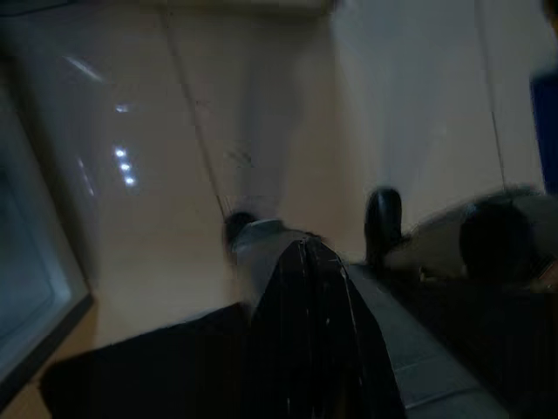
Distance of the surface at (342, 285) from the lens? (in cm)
8.6

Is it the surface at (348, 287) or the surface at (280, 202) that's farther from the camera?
surface at (280, 202)

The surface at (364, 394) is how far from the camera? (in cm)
6.1

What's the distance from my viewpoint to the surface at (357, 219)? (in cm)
67.1

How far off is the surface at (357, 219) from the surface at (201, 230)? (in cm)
29.4

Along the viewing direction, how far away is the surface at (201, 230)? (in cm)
61.0

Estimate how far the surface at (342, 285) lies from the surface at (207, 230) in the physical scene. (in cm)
54.6

